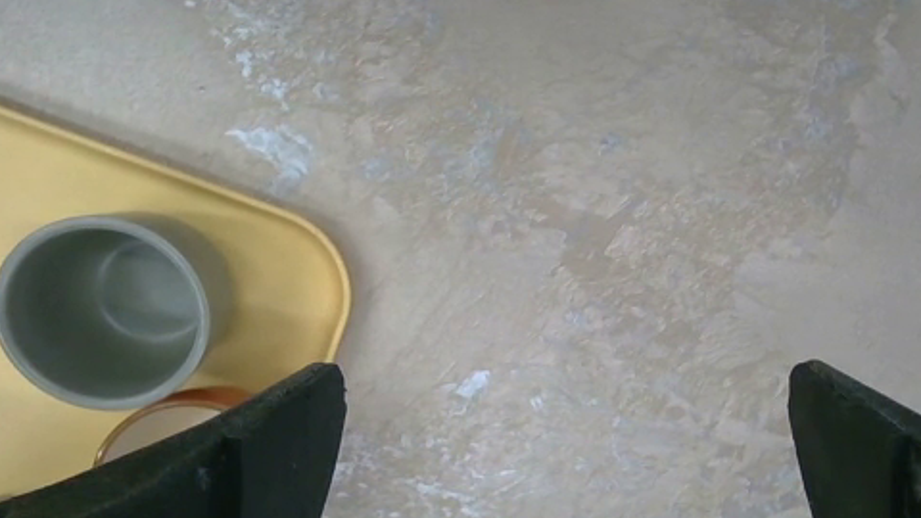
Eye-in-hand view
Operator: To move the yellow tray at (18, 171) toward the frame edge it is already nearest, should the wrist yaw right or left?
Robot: right
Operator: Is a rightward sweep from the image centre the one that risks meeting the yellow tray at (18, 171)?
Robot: no
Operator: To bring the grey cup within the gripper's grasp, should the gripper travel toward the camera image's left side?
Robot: yes
